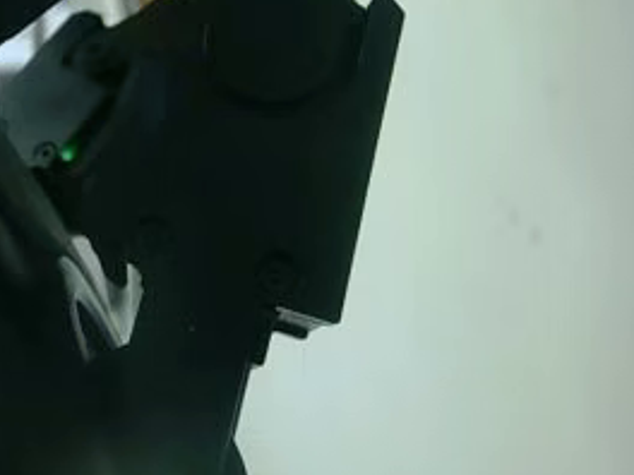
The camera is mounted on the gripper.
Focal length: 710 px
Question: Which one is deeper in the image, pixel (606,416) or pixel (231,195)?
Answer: pixel (606,416)

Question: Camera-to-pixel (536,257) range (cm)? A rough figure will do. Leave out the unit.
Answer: 18

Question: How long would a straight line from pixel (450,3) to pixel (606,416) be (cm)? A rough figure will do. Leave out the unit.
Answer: 10

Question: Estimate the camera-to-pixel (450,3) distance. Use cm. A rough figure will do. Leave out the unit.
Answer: 19

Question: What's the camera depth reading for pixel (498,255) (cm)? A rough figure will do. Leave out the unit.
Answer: 20

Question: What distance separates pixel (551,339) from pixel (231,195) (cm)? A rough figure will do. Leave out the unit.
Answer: 12

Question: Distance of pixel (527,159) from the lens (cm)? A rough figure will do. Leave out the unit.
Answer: 18

